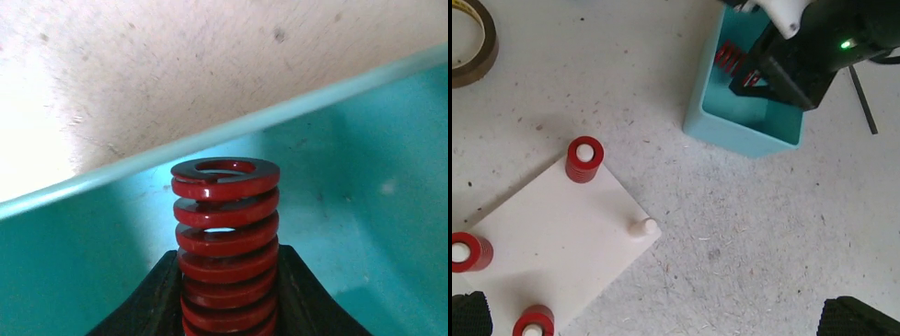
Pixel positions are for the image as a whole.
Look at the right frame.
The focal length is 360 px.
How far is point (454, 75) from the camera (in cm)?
32.8
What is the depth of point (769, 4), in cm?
26.4
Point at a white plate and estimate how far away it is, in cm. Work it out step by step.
Pixel: (562, 241)
Edge pixels: (506, 201), (594, 299)
Apparent size = √((594 - 506)² + (299 - 201)²) = 132 px
Physical size ≈ 12.1 cm
Depth = focal length × physical size / apparent size = 360 × 12.1 / 132 = 33.0 cm
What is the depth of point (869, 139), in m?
0.459
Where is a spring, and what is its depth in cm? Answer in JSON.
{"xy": [727, 55], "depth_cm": 35.4}
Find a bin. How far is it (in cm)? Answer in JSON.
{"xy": [742, 131], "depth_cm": 34.0}
